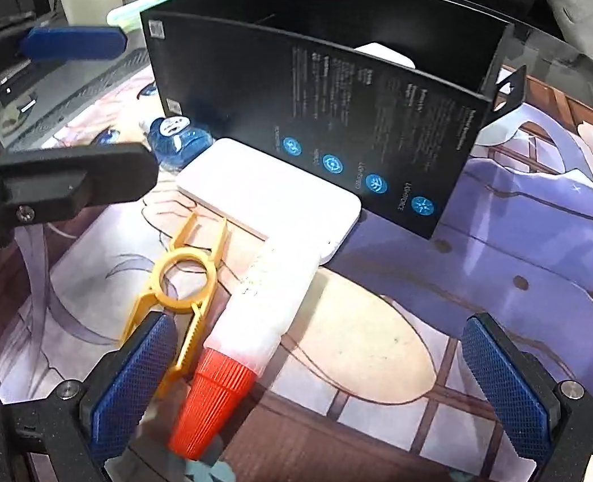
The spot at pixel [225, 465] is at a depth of 0.098 meters.
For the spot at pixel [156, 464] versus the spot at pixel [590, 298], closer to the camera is the spot at pixel [156, 464].
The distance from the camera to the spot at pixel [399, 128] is 0.115 meters.
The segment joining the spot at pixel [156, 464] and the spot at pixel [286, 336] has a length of 0.070 meters.
